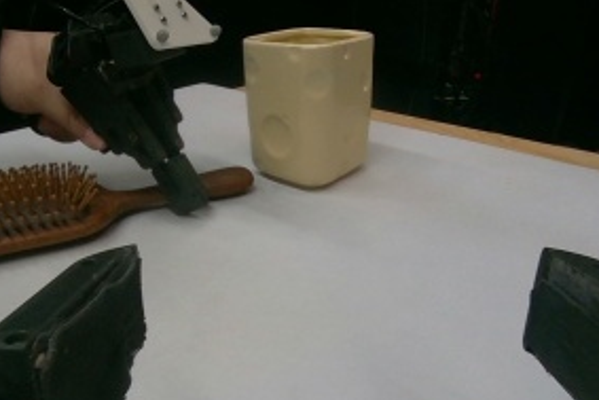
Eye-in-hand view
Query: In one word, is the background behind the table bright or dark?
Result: Dark
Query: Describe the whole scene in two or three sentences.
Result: A pale yellow, squarish container with round dimples stands on a white surface, near a wooden hairbrush. A dark gripper, with a person's hand beside it, reaches down to the brush's handle. Two more dark gripper fingers show in the lower corners, and the background is mostly black.
Query: Verify: width of the cup located at (312, 92) > 56 millimetres? Return a boolean.
Result: true
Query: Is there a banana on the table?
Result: No, there is no banana on the table.
Query: Can you measure the brush handle located at (216, 185) to the cup located at (312, 92)? Measure in mm. Roughly is fine. Don't use digits.
Result: one hundred millimetres
